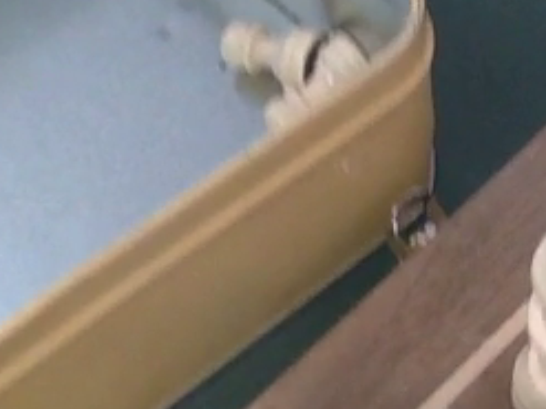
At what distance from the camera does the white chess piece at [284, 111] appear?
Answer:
20.8 cm.
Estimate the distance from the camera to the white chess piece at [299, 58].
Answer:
20.8 cm.
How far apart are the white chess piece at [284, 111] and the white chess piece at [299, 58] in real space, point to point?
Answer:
1.3 cm.
